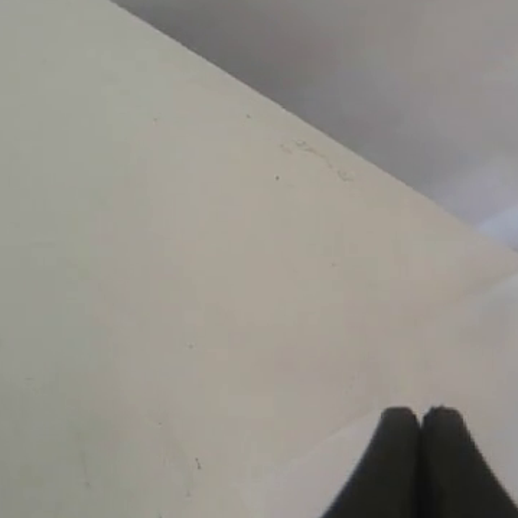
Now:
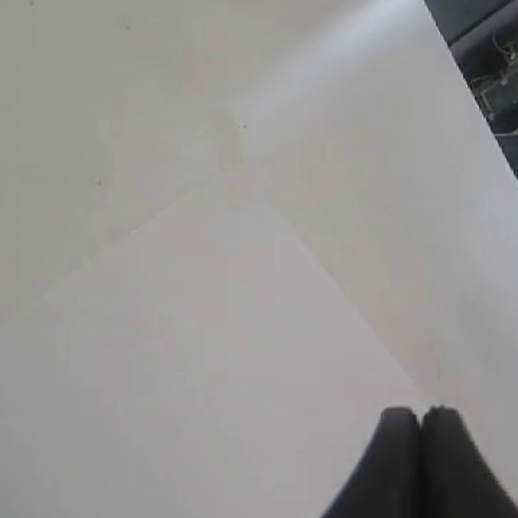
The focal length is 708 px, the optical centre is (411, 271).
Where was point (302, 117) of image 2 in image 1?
[458, 358]
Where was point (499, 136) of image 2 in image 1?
out of view
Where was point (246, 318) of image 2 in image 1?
hidden
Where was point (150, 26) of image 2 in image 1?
[387, 282]
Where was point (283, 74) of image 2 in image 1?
[451, 325]
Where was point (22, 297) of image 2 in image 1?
[312, 436]
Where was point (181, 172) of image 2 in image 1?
[391, 379]
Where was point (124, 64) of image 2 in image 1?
[372, 303]
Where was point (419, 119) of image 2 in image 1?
out of view
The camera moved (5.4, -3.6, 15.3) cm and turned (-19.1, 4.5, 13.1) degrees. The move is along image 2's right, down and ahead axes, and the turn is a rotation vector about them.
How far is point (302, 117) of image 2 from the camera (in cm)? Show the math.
In image 1: (458, 358)
Lens distortion: small
Without the rotation = (458, 358) rotated by (19.1, -4.5, -13.1) degrees = (394, 115)
Parallax in x = 394 - 302 = 92 px
Pixels from centre = 394 - 411 = -17 px
Depth = (focal length × move right - pixels from centre × move ahead) / parallax = (708 × 5.4 - (-17) × 15.3) / 92 = (3823.2 - (-260.1)) / 92 = 4083.3 / 92 = 44.4 cm
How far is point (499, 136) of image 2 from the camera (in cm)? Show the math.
In image 1: out of view, so can't triangulate
Depth by eye ≈ 272.6 cm
